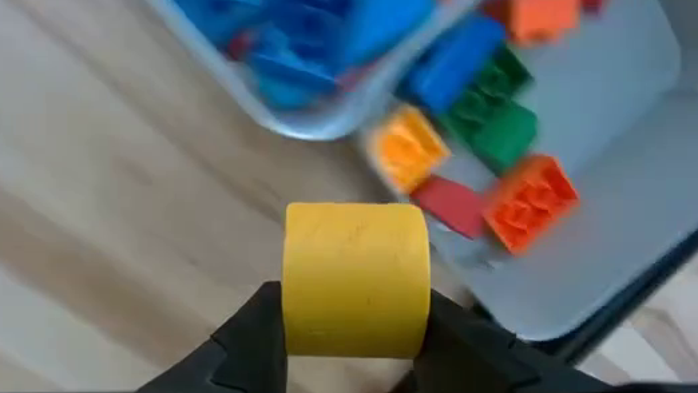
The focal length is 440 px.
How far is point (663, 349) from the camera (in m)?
0.308
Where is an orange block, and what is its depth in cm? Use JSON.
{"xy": [530, 201], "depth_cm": 22.7}
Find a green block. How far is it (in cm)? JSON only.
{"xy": [496, 112], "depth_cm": 21.7}
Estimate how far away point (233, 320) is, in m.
0.083
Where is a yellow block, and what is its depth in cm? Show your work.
Pixel: (356, 280)
Edge pixels: (355, 203), (355, 357)
Apparent size = 357 - 203 = 154 px
True size ≈ 3.3 cm
Distance from the camera = focal length · true size / apparent size = 440 · 3.3 / 154 = 9.4 cm
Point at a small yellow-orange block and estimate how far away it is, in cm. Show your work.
Pixel: (409, 145)
Edge pixels: (382, 169), (433, 127)
Apparent size = √((433 - 382)² + (169 - 127)²) = 66 px
True size ≈ 3.1 cm
Distance from the camera = focal length · true size / apparent size = 440 · 3.1 / 66 = 20.7 cm
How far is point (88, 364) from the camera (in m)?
0.249
